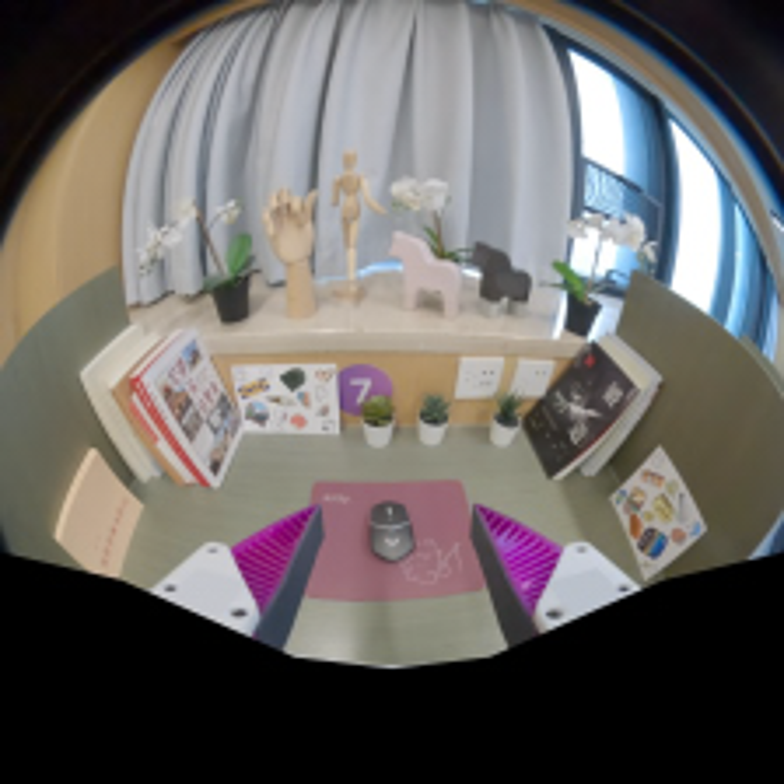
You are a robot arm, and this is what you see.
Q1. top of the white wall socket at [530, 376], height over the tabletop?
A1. 15.3 cm

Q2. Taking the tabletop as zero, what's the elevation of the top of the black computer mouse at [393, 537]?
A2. 4.0 cm

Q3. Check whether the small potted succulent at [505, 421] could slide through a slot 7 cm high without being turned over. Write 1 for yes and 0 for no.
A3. 0

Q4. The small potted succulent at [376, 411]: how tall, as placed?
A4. 9.7 cm

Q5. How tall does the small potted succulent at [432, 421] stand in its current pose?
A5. 9.5 cm

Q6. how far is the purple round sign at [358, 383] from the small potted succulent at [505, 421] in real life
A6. 30.7 cm

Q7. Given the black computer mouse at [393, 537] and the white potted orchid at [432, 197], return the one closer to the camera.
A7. the black computer mouse

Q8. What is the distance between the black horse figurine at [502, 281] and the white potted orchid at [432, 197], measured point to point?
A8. 22.1 cm

